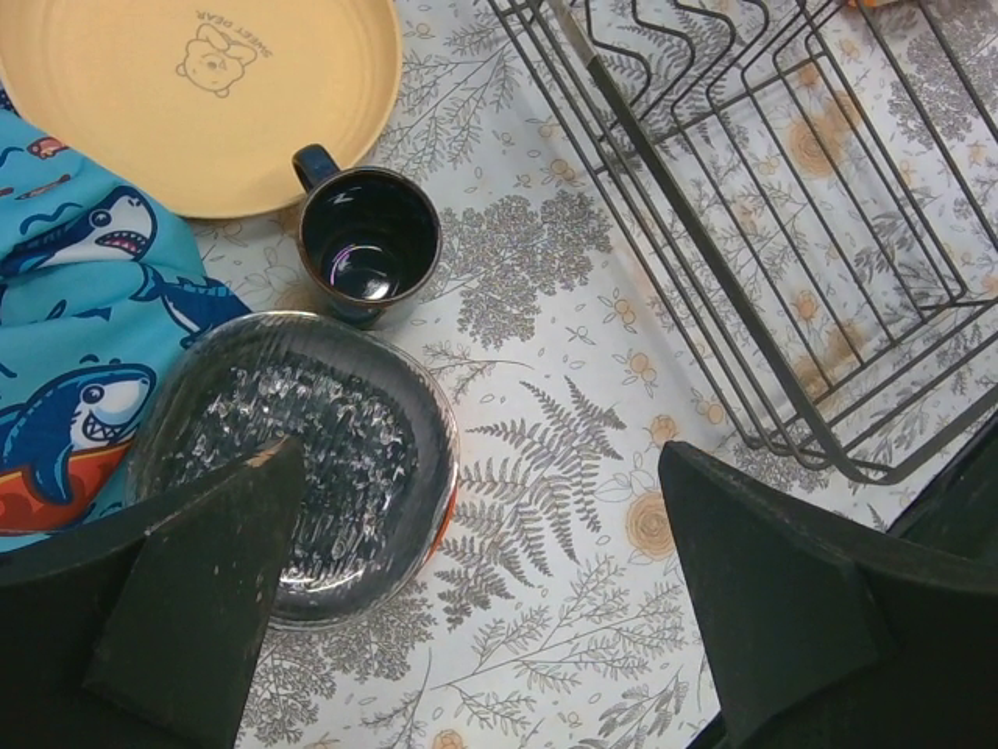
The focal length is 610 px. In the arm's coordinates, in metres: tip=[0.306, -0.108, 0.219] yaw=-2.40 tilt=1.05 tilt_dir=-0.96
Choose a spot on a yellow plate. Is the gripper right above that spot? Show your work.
Yellow plate: at (192, 97)
Where the gripper would land: (408, 465)
Error right in the image ≈ -0.121 m
Error up in the image ≈ 0.198 m
Image right, in the arm's axes = (cos(yaw), sin(yaw)) = (cos(-2.40), sin(-2.40)) = (-0.737, -0.675)
Image up, in the arm's axes = (-sin(yaw), cos(yaw)) = (0.675, -0.737)
Move = error right × image right + error up × image up = -0.121 × (-0.737, -0.675) + 0.198 × (0.675, -0.737) = (0.223, -0.064) m
Goal = tip + move = (0.306, -0.108) + (0.223, -0.064) = (0.529, -0.172) m
Length of the move = √(0.223² + (-0.064)²) = 0.232 m
Lined up (within 0.02 m)? 0.232 ≥ 0.02, so no
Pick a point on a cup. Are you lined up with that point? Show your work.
Cup: at (368, 225)
Where the gripper would land: (408, 465)
Error right in the image ≈ -0.025 m
Error up in the image ≈ 0.124 m
Image right, in the arm's axes = (cos(yaw), sin(yaw)) = (cos(-2.40), sin(-2.40)) = (-0.737, -0.675)
Image up, in the arm's axes = (-sin(yaw), cos(yaw)) = (0.675, -0.737)
Move = error right × image right + error up × image up = -0.025 × (-0.737, -0.675) + 0.124 × (0.675, -0.737) = (0.102, -0.075) m
Goal = tip + move = (0.306, -0.108) + (0.102, -0.075) = (0.408, -0.183) m
Length of the move = √(0.102² + (-0.075)²) = 0.127 m
Lined up (within 0.02 m)? 0.127 ≥ 0.02, so no
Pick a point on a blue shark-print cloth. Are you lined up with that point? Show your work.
Blue shark-print cloth: at (109, 295)
Where the gripper would land: (408, 465)
Error right in the image ≈ -0.136 m
Error up in the image ≈ 0.072 m
Image right, in the arm's axes = (cos(yaw), sin(yaw)) = (cos(-2.40), sin(-2.40)) = (-0.737, -0.675)
Image up, in the arm's axes = (-sin(yaw), cos(yaw)) = (0.675, -0.737)
Move = error right × image right + error up × image up = -0.136 × (-0.737, -0.675) + 0.072 × (0.675, -0.737) = (0.149, 0.039) m
Goal = tip + move = (0.306, -0.108) + (0.149, 0.039) = (0.455, -0.069) m
Length of the move = √(0.149² + 0.039²) = 0.154 m
Lined up (within 0.02 m)? 0.154 ≥ 0.02, so no
